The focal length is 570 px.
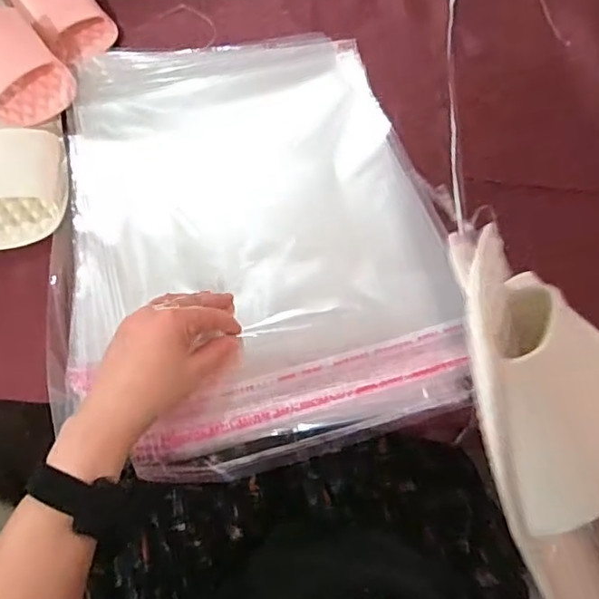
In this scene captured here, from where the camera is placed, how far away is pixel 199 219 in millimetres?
550

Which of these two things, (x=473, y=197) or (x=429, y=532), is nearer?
(x=429, y=532)

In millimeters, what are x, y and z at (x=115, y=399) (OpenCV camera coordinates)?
(-128, 68, 379)

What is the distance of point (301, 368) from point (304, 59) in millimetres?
379

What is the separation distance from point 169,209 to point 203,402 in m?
0.201

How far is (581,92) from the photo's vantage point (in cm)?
68.6

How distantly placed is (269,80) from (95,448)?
458 mm

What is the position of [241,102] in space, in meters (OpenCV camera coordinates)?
(-0.068, -0.221, 0.627)

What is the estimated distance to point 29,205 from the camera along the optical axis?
54.6 centimetres

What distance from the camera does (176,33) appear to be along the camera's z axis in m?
0.694

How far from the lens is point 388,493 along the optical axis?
54.2cm

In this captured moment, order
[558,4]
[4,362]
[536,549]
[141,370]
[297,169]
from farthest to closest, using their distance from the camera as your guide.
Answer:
[558,4] → [297,169] → [4,362] → [141,370] → [536,549]

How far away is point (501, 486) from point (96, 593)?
1.330 feet

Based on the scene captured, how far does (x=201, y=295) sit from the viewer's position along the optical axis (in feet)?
1.552

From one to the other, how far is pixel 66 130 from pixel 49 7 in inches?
7.24

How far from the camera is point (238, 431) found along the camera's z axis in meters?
0.457

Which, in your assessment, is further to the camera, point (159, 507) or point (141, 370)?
point (159, 507)

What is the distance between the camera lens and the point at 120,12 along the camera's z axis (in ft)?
2.308

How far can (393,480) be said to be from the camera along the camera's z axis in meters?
0.543

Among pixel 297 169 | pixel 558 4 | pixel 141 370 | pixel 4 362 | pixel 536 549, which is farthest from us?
pixel 558 4

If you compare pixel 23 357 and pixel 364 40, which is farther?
pixel 364 40

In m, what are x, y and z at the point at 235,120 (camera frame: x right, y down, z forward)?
(-0.074, -0.198, 0.616)

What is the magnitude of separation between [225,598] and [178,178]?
0.382 metres
